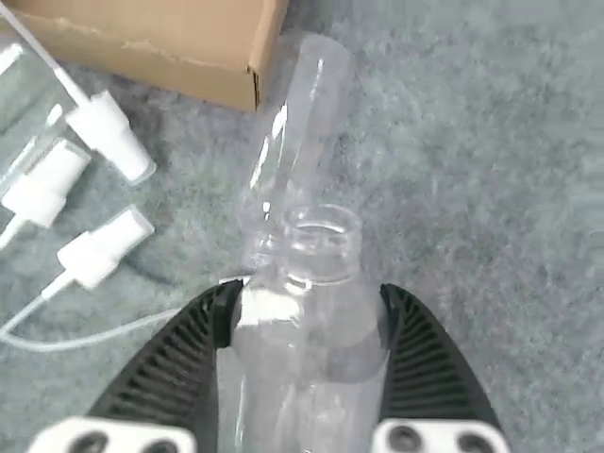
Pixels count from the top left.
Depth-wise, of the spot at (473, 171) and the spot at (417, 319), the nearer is the spot at (417, 319).
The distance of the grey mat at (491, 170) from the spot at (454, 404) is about 18.9 centimetres.
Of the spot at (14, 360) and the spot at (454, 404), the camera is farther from the spot at (14, 360).
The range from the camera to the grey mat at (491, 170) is 24.4 centimetres.
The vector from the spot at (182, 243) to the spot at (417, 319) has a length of 14.5 centimetres.
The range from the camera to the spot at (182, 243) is 22.1 centimetres.
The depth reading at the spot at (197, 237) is 22.2 centimetres.
